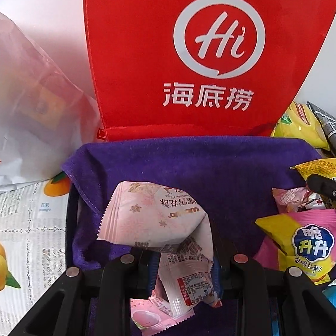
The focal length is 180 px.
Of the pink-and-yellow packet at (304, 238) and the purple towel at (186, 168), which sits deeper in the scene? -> the purple towel
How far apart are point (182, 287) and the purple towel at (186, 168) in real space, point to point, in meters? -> 0.139 m
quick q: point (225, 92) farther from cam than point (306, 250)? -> yes
